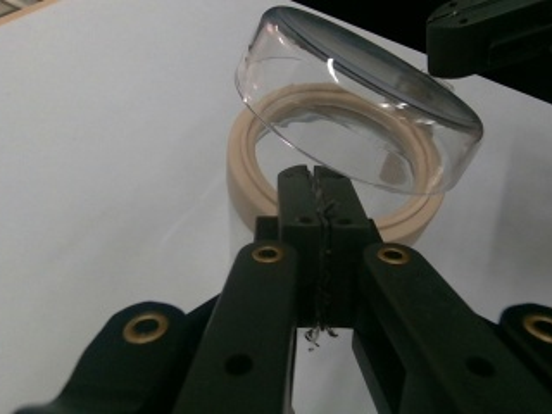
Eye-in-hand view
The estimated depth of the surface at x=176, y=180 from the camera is 9.4 inches.
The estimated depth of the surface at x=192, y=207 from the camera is 9.0 inches.
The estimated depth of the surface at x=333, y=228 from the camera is 3.4 inches.
